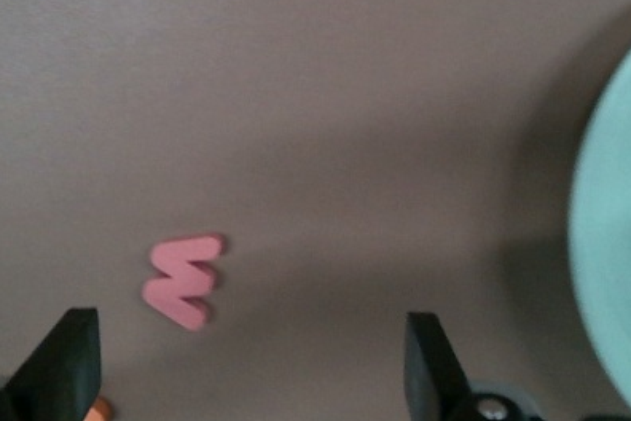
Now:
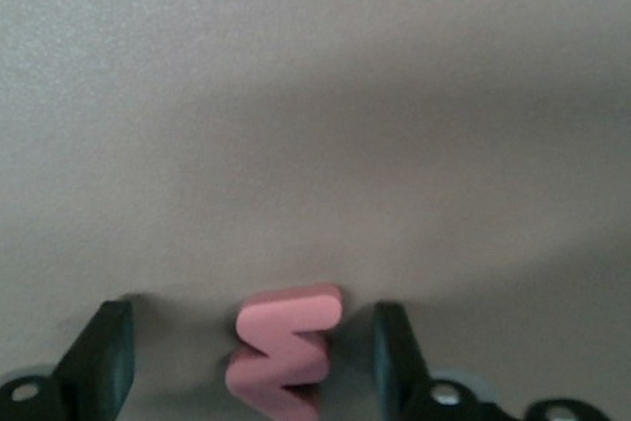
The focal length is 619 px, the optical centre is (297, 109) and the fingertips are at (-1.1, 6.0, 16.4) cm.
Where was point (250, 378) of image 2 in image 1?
[159, 292]
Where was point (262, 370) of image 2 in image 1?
[167, 287]
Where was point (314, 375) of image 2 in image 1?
[201, 290]
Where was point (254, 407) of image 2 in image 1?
[161, 311]
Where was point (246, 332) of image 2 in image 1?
[157, 262]
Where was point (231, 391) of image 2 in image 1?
[146, 301]
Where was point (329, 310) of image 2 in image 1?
[212, 247]
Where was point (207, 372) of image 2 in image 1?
[131, 290]
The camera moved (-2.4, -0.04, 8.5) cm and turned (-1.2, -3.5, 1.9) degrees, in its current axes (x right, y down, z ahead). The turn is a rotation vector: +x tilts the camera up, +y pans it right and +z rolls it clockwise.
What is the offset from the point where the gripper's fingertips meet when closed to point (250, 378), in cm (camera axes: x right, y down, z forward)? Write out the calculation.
In image 1: (159, 292)
Lens distortion: small
Without the rotation = (159, 292) rotated by (1.2, 3.5, -1.9) degrees = (205, 280)
Disparity in y = 280 - 378 = -98 px
Pixels from centre = 280 - 109 = 171 px
Depth = (focal length × move down - pixels from centre × move ahead) / disparity = (619 × (-0.04) - 171 × 8.5) / (-98) = (-24.76 - 1453.5) / (-98) = -1478.26 / (-98) = 15.1 cm
Right of the camera = (x - centre x) × depth / focal length = (250 - 297) × 15.1 / 619 = -1.1 cm
Down from the camera = (y - centre y) × depth / focal length = (378 - 109) × 15.1 / 619 = 6.6 cm
From the fingertips = (right, down, depth) - fingertips = (-1.1, 6.6, 15.1) - (-1.1, 6.0, 16.4) = (0.0, 0.6, -1.3) cm
Between the fingers? yes
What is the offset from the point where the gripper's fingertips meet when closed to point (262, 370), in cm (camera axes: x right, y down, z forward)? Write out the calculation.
In image 1: (167, 287)
Lens distortion: small
Without the rotation = (167, 287) rotated by (1.2, 3.5, -1.9) degrees = (212, 275)
Disparity in y = 275 - 370 = -95 px
Pixels from centre = 275 - 109 = 166 px
Depth = (focal length × move down - pixels from centre × move ahead) / disparity = (619 × (-0.04) - 166 × 8.5) / (-95) = (-24.76 - 1411) / (-95) = -1435.76 / (-95) = 15.1 cm
Right of the camera = (x - centre x) × depth / focal length = (262 - 297) × 15.1 / 619 = -0.9 cm
Down from the camera = (y - centre y) × depth / focal length = (370 - 109) × 15.1 / 619 = 6.4 cm
From the fingertips = (right, down, depth) - fingertips = (-0.9, 6.4, 15.1) - (-1.1, 6.0, 16.4) = (0.2, 0.4, -1.3) cm
Between the fingers? yes
